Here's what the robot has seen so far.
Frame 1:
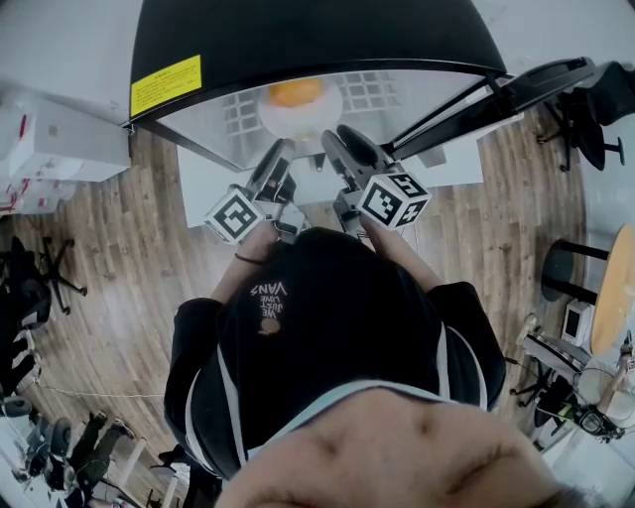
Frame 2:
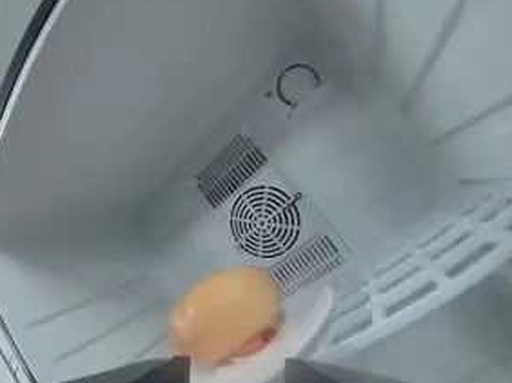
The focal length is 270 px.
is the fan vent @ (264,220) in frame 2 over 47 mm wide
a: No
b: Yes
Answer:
b
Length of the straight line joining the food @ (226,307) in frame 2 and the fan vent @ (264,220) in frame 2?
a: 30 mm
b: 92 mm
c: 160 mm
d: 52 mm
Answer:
c
